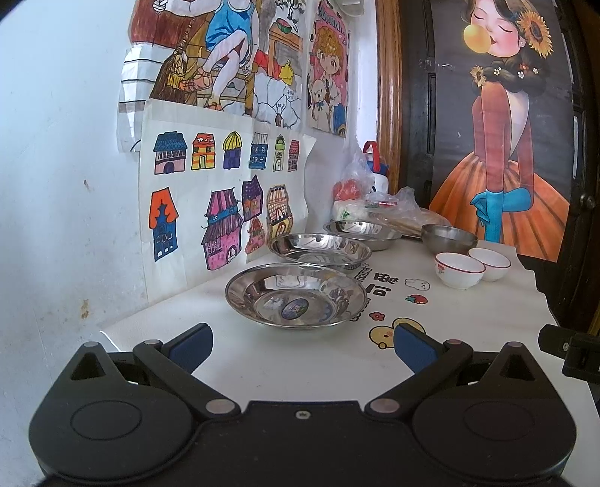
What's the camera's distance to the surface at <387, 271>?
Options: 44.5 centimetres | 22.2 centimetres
44.5 centimetres
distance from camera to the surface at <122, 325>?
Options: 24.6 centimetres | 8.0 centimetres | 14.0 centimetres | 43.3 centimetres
24.6 centimetres
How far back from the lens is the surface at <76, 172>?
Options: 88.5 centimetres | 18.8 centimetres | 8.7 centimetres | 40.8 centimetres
18.8 centimetres
